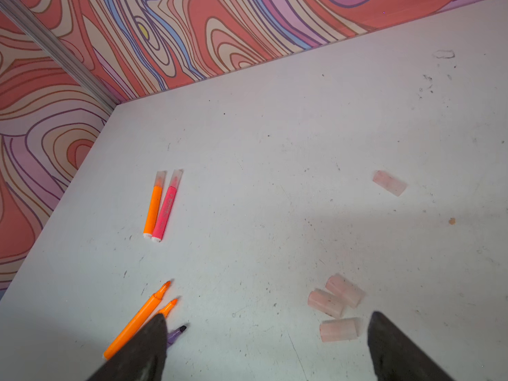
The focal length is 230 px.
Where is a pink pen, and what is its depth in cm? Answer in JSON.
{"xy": [161, 221], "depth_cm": 41.0}
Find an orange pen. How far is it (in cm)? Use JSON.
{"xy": [155, 300], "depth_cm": 33.3}
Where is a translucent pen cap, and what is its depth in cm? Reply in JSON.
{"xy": [175, 179], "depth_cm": 46.1}
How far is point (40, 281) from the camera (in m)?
0.46
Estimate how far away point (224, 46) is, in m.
0.57
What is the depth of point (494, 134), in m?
0.29
